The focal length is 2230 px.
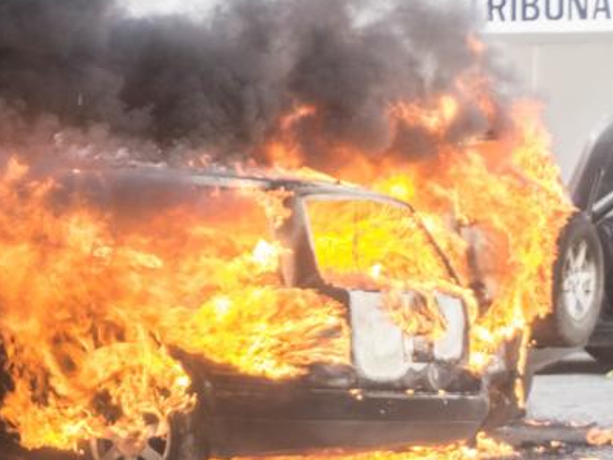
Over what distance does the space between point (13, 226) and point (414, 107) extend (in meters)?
3.04

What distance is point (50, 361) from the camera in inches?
394

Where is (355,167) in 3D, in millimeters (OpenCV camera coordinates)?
(267, -338, 12094)

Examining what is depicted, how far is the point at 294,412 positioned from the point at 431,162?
2813 millimetres

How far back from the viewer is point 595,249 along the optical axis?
12866 millimetres

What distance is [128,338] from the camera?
390 inches

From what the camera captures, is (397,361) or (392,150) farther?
(392,150)

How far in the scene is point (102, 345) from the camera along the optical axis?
9.92 meters

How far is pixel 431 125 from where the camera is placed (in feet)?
40.5

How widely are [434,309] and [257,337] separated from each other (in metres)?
1.04

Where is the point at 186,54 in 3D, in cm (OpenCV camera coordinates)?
(-64, -93, 1187)

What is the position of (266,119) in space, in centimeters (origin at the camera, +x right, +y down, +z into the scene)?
(-21, -59, 1189)

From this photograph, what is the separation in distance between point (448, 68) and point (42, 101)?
2874mm

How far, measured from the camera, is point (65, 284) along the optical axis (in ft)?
32.7

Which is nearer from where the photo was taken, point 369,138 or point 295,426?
point 295,426

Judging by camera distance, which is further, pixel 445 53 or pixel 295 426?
pixel 445 53

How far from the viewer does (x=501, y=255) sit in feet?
40.2

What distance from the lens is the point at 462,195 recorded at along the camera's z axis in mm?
12415

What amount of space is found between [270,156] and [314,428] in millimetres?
2342

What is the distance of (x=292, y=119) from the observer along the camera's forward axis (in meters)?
12.0

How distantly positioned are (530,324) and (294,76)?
191cm
